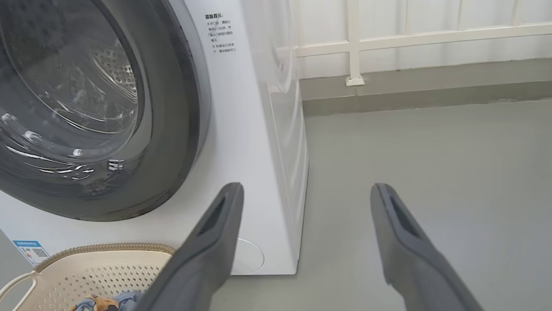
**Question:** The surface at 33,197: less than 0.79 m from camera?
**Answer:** yes

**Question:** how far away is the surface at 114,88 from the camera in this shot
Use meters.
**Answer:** I'd estimate 0.499 m.

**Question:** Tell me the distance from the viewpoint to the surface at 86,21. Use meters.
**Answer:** 0.438 m or so.

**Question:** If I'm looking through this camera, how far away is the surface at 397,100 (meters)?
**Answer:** It's 1.125 m away.

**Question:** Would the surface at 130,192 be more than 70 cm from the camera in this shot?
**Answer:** no

